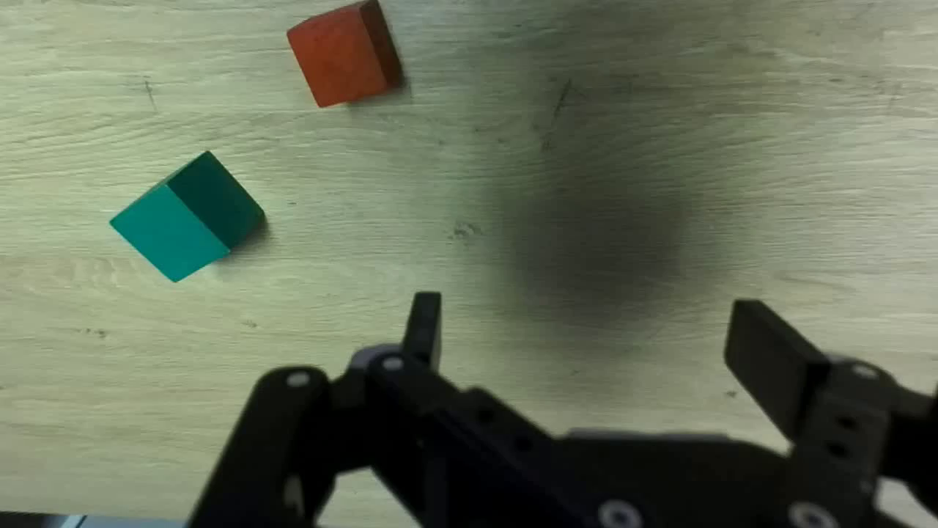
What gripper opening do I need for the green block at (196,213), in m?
I'd say 0.069 metres.

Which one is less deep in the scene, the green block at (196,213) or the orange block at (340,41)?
It's the orange block.

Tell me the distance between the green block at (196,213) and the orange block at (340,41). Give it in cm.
Around 13.5 centimetres.

